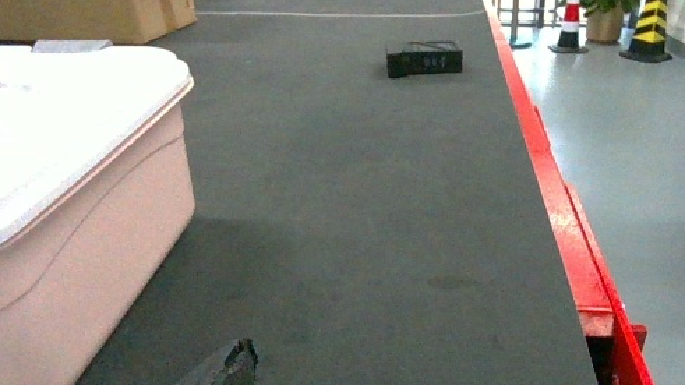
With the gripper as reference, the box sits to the left.
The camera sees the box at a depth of 0.337 meters.
